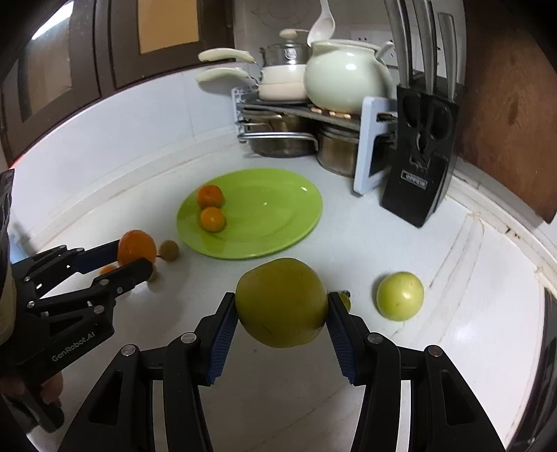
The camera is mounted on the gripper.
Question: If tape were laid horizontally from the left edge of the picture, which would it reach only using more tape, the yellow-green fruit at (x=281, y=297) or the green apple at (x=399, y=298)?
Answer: the green apple

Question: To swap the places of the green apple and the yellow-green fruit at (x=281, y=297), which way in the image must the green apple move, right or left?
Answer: left

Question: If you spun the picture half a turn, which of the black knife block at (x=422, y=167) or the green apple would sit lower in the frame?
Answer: the black knife block

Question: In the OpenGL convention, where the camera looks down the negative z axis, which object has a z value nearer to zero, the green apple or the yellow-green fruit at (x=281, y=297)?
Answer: the yellow-green fruit

